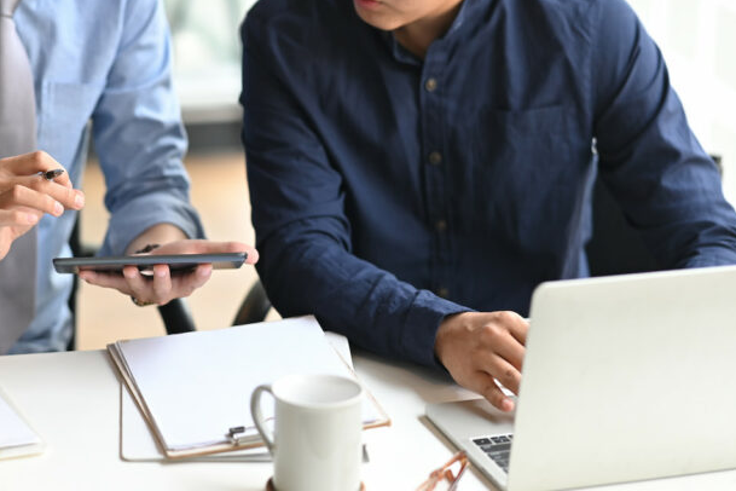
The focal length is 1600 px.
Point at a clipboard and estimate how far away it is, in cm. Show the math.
Location: (221, 382)
Edge pixels: (132, 397), (345, 363)
Apparent span = sqrt((345 - 132)^2 + (397 - 363)^2) = 216 px
Physical span ≈ 24.0 cm
Distance from the camera = focal length * physical span / apparent span = 1600 * 24.0 / 216 = 177.8 cm
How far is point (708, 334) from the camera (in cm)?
152.8
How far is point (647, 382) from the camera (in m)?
1.534
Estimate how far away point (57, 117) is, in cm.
217.5
